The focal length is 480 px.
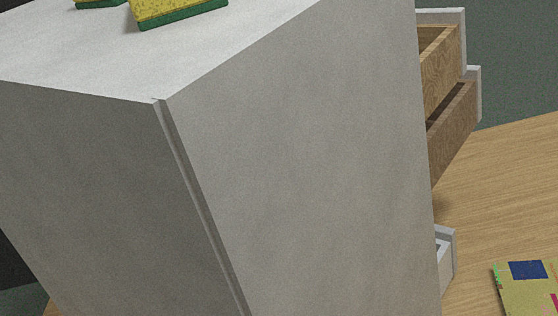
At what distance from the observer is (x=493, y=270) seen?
602 millimetres

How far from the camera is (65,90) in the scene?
0.783 feet

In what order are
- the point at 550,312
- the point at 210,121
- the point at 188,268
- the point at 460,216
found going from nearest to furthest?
the point at 210,121 < the point at 188,268 < the point at 550,312 < the point at 460,216

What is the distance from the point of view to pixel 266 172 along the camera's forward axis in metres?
0.252

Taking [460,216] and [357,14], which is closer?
[357,14]

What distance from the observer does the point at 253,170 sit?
0.800 feet

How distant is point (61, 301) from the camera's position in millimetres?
596

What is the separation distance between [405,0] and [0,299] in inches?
85.79

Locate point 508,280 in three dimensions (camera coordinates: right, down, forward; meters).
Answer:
(0.273, 0.146, 0.567)

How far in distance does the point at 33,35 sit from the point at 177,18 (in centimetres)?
15.4

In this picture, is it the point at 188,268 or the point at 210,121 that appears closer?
the point at 210,121

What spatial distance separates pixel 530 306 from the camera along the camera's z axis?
53.3 centimetres

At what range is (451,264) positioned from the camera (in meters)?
0.586

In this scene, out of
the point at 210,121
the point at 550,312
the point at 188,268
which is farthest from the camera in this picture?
the point at 550,312

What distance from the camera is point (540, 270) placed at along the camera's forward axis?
0.569 metres

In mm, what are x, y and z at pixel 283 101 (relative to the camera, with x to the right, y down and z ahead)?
(3, -30, 254)

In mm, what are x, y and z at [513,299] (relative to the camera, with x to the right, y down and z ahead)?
(268, 161, 545)

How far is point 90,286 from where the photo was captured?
0.449 meters

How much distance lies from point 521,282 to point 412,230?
8.98 inches

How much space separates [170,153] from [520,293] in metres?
0.497

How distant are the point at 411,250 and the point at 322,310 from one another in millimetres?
144

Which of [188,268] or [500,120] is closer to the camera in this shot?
[188,268]

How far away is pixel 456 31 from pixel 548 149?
41.6cm
